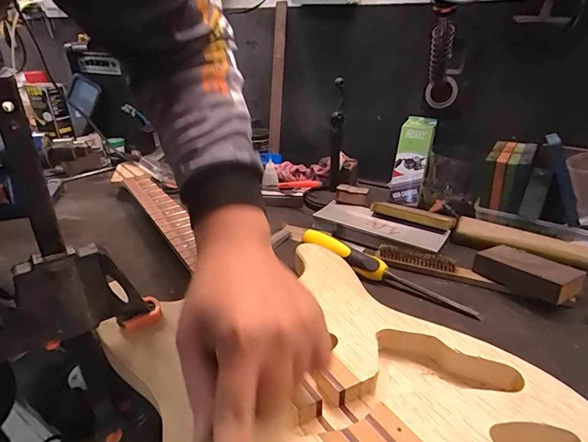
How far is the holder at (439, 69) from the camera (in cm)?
57.0
